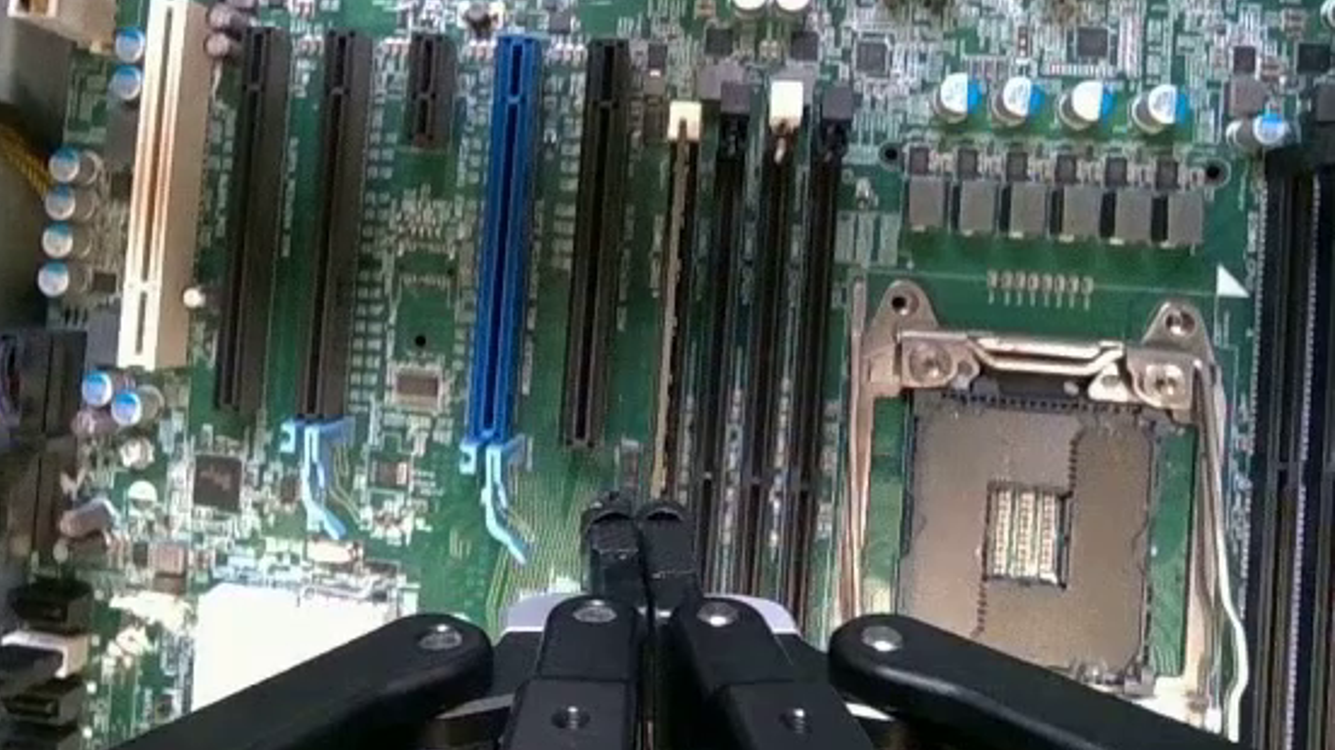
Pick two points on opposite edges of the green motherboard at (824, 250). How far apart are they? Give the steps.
True size ≈ 23.7 cm
Opposite edges: (193, 263), (1259, 242)
Apparent size = √((1259 - 193)² + (263 - 242)²) = 1066 px
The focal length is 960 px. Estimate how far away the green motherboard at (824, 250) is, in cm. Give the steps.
Depth = focal length · true size / apparent size = 960 · 23.7 / 1066 = 21.3 cm
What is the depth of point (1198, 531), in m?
0.20
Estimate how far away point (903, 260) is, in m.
0.21
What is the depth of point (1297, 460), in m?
0.19
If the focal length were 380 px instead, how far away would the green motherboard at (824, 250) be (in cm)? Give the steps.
Depth = focal length · true size / apparent size = 380 · 23.7 / 1066 = 8.4 cm
